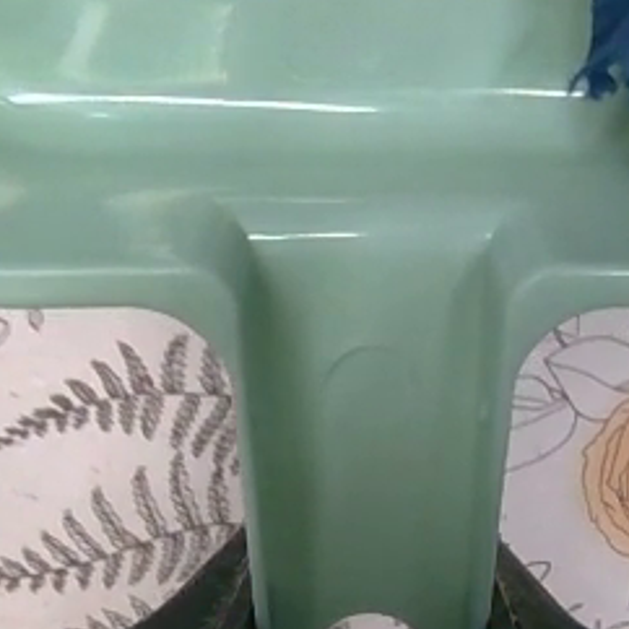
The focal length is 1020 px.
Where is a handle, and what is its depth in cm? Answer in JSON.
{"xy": [378, 391], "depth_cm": 10.2}
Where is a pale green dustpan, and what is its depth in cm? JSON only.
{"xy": [170, 55], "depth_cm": 11.9}
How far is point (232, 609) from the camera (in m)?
0.112
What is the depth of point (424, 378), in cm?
10.1
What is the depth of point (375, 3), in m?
0.116
